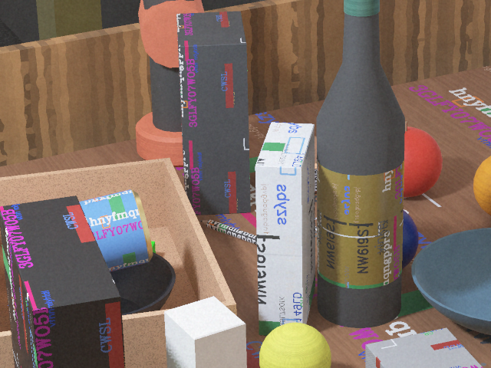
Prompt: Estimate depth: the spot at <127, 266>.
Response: 1.37 m

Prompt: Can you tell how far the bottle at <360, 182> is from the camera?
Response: 1.33 m

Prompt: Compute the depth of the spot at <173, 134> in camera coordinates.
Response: 1.70 m

